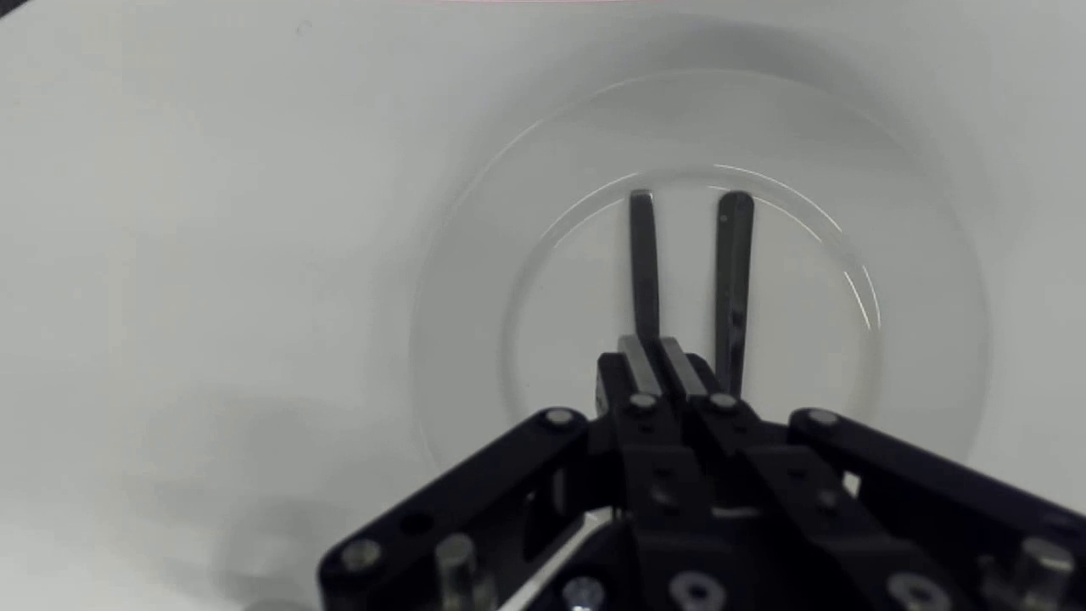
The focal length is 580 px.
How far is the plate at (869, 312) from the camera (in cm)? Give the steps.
Real size: about 24.0 cm
Edges: (423, 271), (976, 261)
Apparent size = sqrt((976 - 423)^2 + (271 - 261)^2) = 553 px
Depth = focal length * real size / apparent size = 580 * 24.0 / 553 = 25.2 cm
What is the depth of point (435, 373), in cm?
26.4
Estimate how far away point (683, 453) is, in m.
0.100
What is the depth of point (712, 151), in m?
0.258
